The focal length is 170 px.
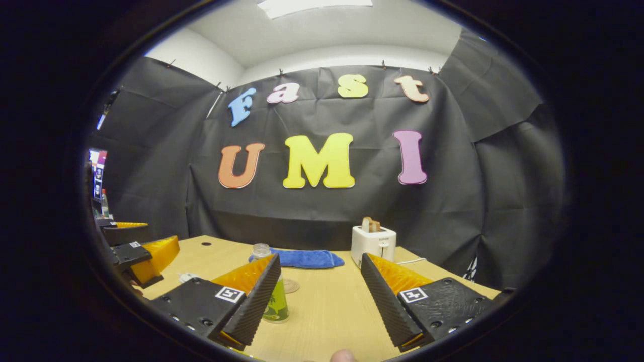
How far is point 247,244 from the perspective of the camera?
2.543 feet

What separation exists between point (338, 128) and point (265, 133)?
456 mm

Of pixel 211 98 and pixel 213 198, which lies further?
pixel 211 98

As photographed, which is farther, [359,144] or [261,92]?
[261,92]

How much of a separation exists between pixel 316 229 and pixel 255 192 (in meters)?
0.397

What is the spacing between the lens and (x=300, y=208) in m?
0.759

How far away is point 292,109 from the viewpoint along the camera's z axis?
925 millimetres

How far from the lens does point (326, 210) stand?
0.737 meters

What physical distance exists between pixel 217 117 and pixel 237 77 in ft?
2.753

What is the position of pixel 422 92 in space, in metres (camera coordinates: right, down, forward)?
(0.668, -0.713, 0.762)

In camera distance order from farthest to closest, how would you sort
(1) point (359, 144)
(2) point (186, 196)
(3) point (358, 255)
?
(2) point (186, 196) → (1) point (359, 144) → (3) point (358, 255)

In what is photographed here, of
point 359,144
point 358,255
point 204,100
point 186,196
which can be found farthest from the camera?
point 204,100

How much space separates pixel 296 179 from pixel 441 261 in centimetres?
89.6

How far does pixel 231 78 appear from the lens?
125.0 cm

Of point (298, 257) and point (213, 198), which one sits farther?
point (213, 198)

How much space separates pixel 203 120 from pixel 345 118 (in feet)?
4.237

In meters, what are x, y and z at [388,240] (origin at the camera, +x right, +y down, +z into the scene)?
(0.205, 0.201, 0.461)

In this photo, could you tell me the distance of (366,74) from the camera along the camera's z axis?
91.8 centimetres

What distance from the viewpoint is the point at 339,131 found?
32.49 inches

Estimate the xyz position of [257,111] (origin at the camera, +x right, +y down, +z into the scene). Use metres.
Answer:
(-0.480, -0.601, 0.986)

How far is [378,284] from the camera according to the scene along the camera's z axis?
0.090 meters

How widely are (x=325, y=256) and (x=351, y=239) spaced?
5.51 inches

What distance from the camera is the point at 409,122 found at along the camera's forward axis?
2.449ft
